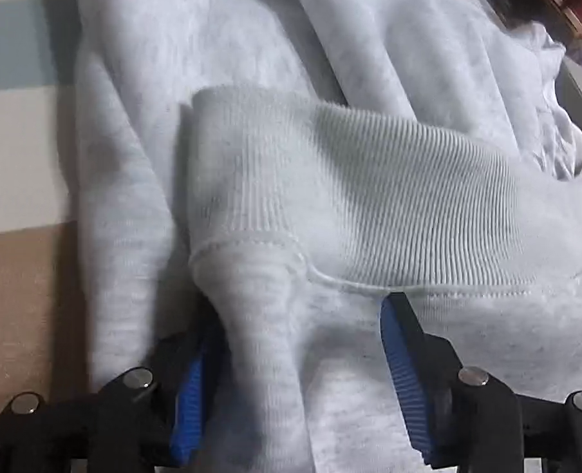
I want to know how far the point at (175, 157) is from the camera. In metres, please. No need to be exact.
0.12 m

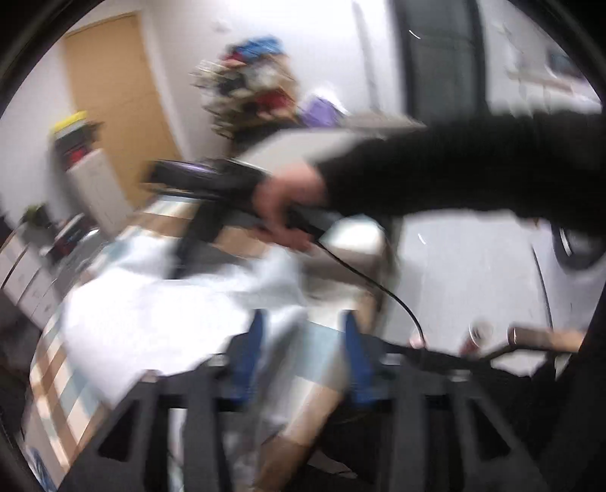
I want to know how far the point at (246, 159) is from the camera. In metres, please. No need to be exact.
0.61 m

